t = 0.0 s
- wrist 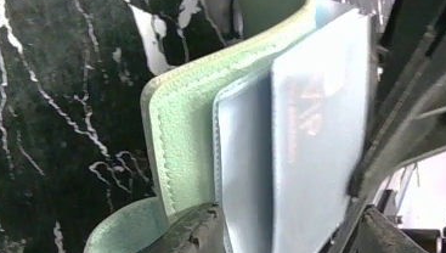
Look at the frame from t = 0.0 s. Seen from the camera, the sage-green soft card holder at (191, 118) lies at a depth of 13.3 cm.
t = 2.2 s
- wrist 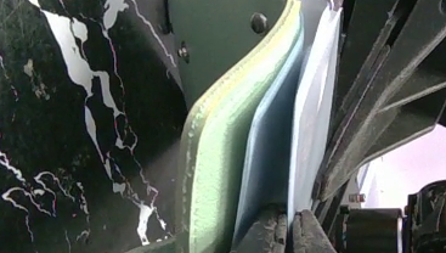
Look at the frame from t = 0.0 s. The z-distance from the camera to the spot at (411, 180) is 72.2 cm.
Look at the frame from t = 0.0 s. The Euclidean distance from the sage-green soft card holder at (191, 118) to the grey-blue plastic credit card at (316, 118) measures 4.0 cm.
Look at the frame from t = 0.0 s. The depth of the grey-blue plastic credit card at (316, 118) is 15.3 cm.
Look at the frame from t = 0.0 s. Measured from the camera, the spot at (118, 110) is 18.4 cm away.
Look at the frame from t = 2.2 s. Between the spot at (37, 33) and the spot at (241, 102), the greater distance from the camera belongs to the spot at (37, 33).
